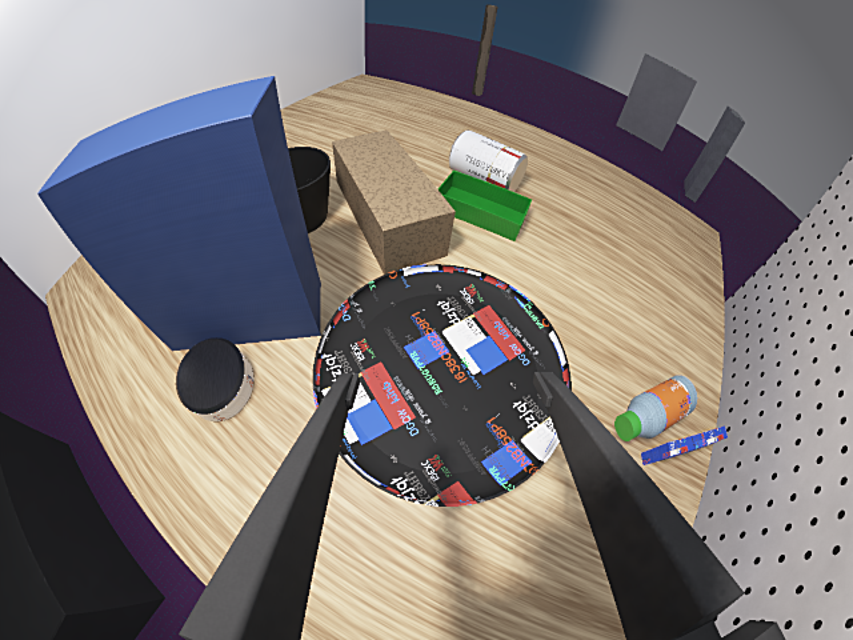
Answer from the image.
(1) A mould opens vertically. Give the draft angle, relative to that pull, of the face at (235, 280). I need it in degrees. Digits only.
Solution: 0
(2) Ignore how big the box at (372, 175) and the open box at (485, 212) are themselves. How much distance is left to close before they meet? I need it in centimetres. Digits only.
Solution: 2.4
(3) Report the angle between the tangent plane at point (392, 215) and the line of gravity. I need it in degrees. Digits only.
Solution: 90
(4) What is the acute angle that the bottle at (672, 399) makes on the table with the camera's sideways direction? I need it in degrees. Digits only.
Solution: 17
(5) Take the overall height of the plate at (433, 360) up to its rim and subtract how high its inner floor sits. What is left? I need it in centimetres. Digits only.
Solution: 1.6
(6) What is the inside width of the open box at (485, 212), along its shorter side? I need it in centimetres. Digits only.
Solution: 6.5
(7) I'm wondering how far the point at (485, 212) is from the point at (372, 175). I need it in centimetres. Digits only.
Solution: 15.9
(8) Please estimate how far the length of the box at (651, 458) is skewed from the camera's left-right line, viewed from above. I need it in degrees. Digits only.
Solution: 3
